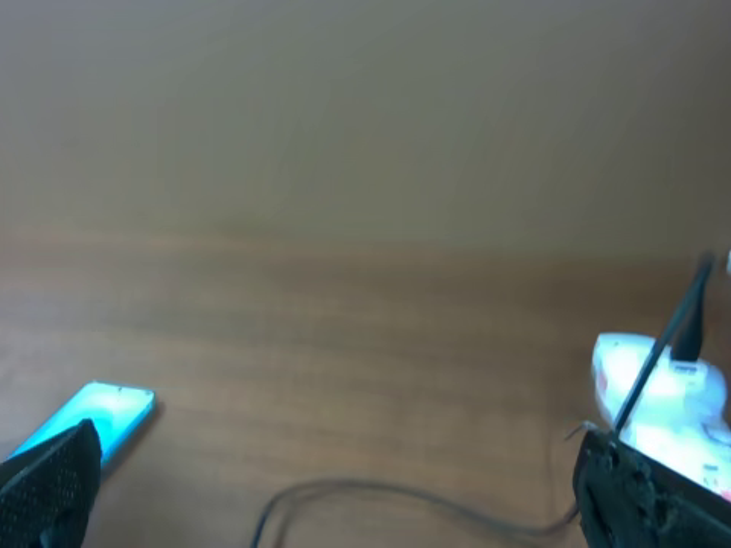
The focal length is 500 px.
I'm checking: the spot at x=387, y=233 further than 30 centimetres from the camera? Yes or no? yes
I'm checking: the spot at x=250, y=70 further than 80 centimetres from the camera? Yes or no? no
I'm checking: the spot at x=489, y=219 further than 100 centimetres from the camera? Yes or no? no
